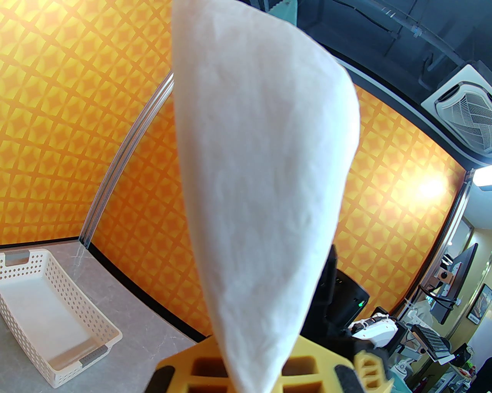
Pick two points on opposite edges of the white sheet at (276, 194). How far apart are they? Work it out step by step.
True size ≈ 3.2 cm
Edge pixels: (184, 197), (342, 192)
Size in pixels = √((342 - 184)² + (197 - 192)²) = 158 px
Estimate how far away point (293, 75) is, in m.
0.05
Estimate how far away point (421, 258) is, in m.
0.64
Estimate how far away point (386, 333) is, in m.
0.36
